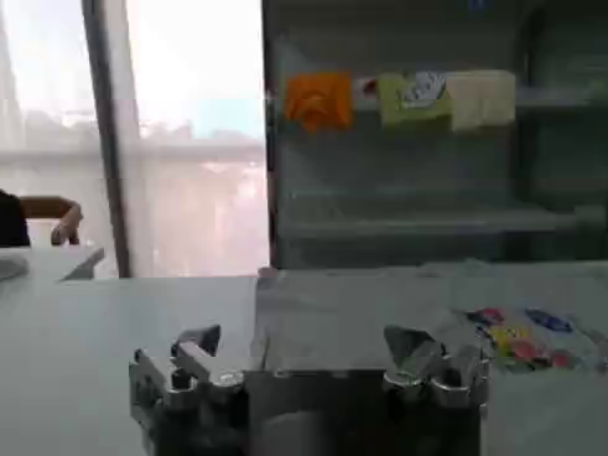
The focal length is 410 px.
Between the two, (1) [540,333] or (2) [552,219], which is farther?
(2) [552,219]

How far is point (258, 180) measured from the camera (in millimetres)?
1770

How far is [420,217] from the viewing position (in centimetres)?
130.5

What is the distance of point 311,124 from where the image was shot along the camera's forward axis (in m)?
1.155

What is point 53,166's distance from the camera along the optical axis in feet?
5.752

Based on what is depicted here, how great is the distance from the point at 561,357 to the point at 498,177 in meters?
1.310

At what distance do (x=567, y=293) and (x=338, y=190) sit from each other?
3.436ft

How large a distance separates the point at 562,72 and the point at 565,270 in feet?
3.186

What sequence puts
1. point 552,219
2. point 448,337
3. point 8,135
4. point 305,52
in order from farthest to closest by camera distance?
1. point 8,135
2. point 305,52
3. point 552,219
4. point 448,337

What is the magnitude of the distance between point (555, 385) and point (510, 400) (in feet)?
0.181

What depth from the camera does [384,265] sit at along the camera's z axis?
64.70 inches

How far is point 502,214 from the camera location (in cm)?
131.4

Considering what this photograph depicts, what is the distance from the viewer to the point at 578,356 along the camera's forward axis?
1.454ft

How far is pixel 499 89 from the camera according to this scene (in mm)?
1172

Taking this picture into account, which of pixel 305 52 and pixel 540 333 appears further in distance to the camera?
pixel 305 52

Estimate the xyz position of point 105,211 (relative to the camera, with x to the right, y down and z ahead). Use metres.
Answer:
(-0.906, -0.076, 1.807)

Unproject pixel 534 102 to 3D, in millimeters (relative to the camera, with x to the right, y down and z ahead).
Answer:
(649, -355, 1197)

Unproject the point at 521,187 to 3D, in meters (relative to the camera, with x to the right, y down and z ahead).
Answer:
(0.815, -0.150, 1.583)

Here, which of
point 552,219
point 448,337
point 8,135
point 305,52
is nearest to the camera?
point 448,337

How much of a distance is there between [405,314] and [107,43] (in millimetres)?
1685

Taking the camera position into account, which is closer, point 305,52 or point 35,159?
point 305,52

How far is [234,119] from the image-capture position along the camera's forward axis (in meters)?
1.713

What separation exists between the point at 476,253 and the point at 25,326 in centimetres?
155.2
